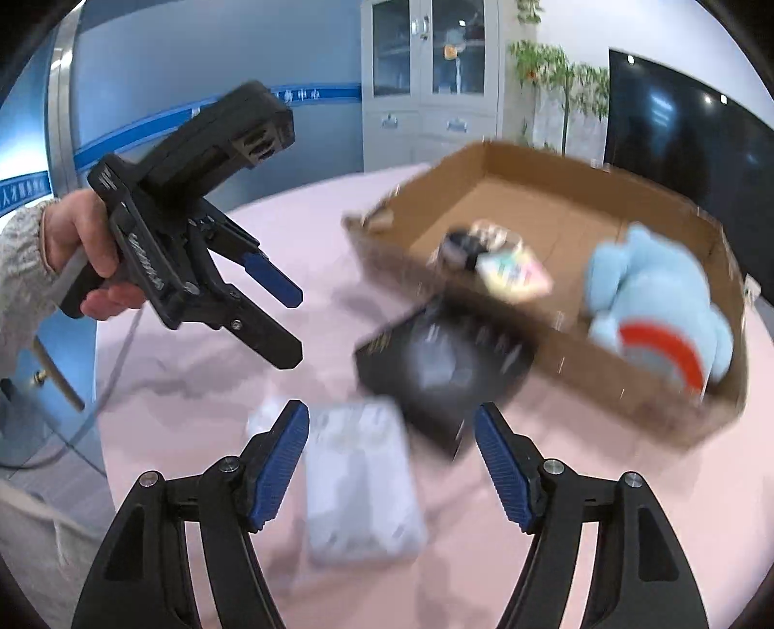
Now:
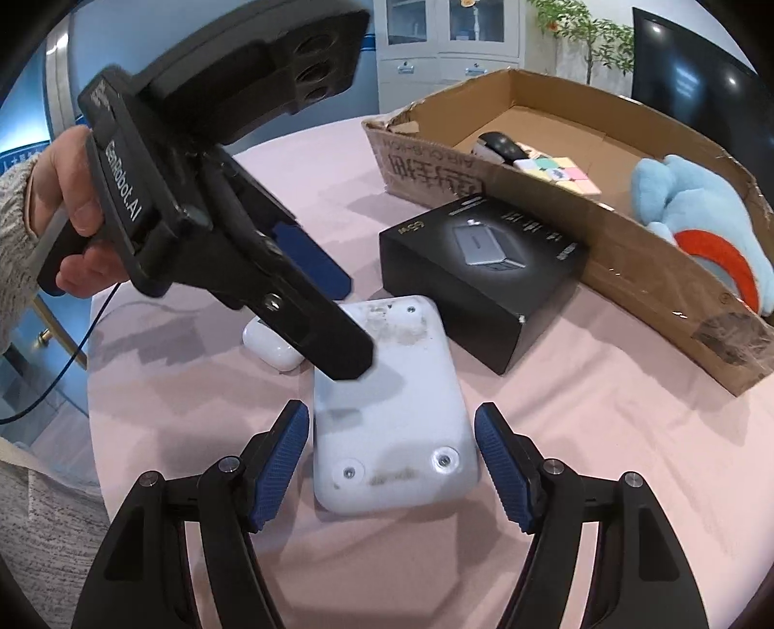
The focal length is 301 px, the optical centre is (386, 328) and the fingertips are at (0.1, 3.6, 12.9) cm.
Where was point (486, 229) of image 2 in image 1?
[444, 342]
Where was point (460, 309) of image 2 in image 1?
[420, 409]
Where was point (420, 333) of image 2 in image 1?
[384, 438]
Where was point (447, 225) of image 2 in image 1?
[409, 341]
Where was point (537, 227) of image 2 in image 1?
[487, 337]
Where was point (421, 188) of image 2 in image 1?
[393, 282]
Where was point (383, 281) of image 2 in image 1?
[359, 384]
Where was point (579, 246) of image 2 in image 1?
[524, 348]
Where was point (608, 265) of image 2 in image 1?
[555, 357]
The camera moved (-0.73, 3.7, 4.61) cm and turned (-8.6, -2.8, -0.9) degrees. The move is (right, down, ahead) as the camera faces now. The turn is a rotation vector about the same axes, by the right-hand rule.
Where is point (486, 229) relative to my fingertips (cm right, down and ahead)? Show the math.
In image 1: (444, 342)
Lens distortion: too large to triangulate
Estimated depth ≈ 16.7 cm
Right of the camera ≈ 6.0 cm
Down from the camera ≈ -6.0 cm
Offset = (right, down, depth) − fingertips = (6.0, -6.0, 16.7) − (0.1, 3.6, 12.9) = (5.9, -9.6, 3.8) cm
If I closed now, would that point be between the fingertips? no
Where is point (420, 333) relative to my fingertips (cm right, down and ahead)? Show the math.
In image 1: (384, 438)
Lens distortion: too large to triangulate
Estimated depth ≈ 14.0 cm
Right of the camera = (x − centre x) × depth / focal length = (420 − 386) × 14.0 / 301 = 1.6 cm
Down from the camera = (y − centre y) × depth / focal length = (333 − 328) × 14.0 / 301 = 0.2 cm
Offset = (right, down, depth) − fingertips = (1.6, 0.2, 14.0) − (0.1, 3.6, 12.9) = (1.5, -3.4, 1.1) cm
If I closed now, would that point be between the fingertips? no
